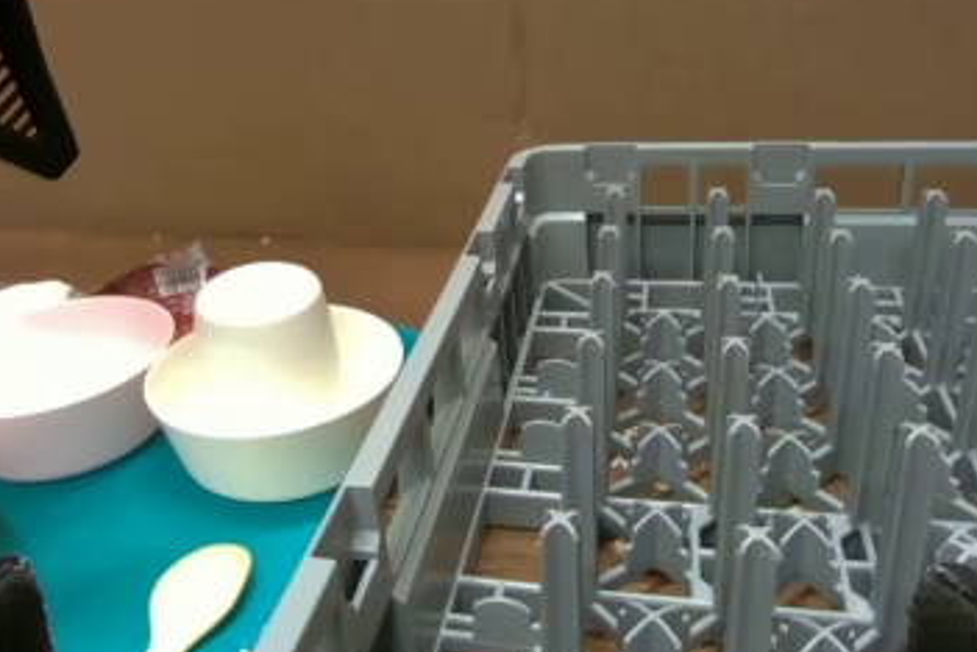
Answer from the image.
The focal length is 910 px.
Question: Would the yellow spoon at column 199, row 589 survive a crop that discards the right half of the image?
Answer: Yes

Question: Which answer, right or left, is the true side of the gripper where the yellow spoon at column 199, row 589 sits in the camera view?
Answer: Left

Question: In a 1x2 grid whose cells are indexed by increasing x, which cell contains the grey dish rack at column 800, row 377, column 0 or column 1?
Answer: Column 1

